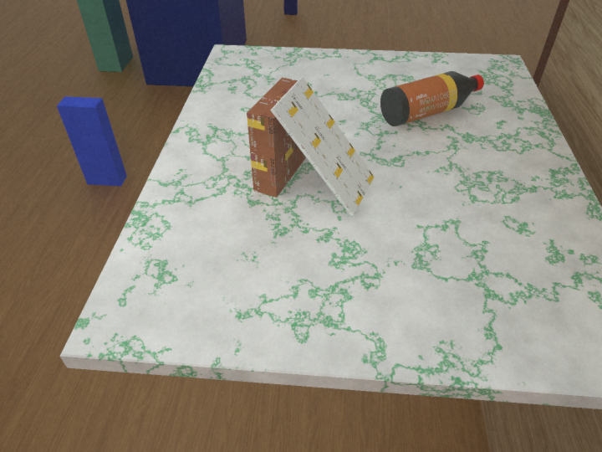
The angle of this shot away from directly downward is 46°.
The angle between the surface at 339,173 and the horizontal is 49°.
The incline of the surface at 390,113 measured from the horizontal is 90°.
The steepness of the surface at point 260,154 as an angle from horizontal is 90°.
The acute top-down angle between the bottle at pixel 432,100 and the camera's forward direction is 63°.
